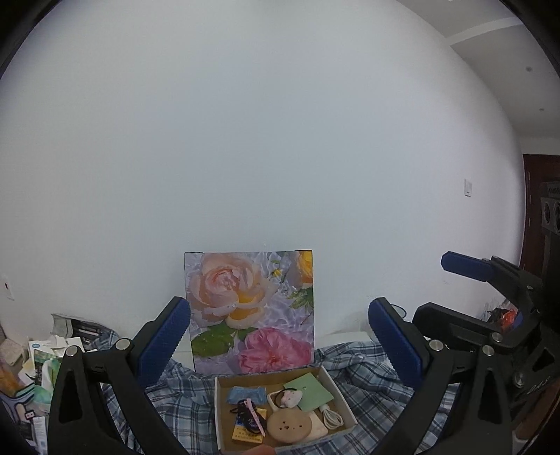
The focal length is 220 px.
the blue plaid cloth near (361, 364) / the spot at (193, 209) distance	53.7 centimeters.
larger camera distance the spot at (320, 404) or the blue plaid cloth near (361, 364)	The blue plaid cloth near (361, 364).
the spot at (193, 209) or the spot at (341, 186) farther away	The spot at (341, 186).
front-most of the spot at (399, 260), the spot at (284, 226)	The spot at (284, 226).
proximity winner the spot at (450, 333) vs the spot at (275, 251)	The spot at (450, 333).
